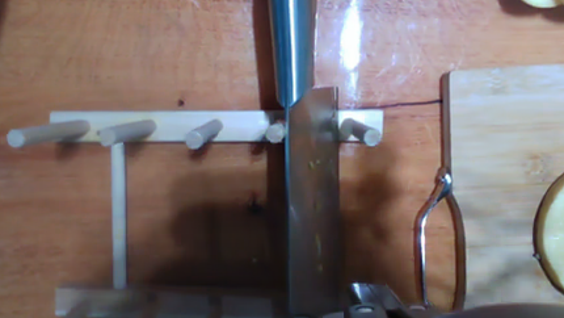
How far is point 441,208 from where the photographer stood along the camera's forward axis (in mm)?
394

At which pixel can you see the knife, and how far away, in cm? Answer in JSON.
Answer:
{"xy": [308, 208], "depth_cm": 31.2}

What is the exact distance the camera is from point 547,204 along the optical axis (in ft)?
1.22

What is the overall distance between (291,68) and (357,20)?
0.11 m

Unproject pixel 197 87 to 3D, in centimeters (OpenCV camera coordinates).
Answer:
(-5.6, -4.7, 39.0)

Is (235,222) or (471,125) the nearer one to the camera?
(471,125)

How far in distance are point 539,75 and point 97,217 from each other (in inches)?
11.74

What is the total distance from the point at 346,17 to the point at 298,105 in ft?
0.38

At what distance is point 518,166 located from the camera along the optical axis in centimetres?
37.6

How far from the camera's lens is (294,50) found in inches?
11.40

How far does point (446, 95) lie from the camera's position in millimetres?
376

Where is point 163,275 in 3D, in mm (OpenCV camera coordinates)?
(-81, 79, 400)

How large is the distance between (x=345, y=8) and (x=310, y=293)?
18.4 cm

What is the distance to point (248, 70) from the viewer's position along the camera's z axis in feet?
1.27

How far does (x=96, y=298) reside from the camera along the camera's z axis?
0.38 meters

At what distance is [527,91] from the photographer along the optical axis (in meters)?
0.37
